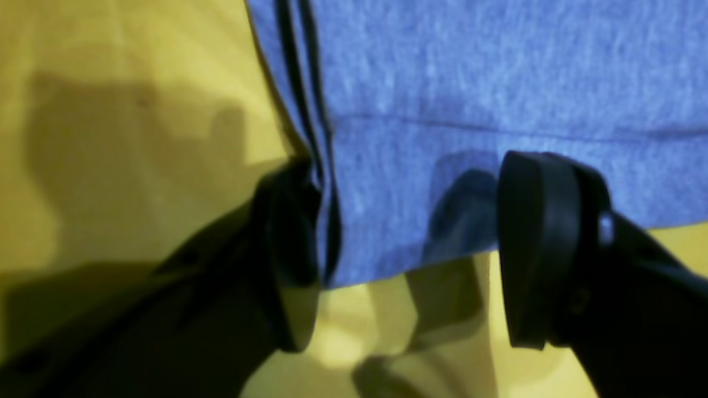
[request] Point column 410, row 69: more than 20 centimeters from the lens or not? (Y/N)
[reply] N
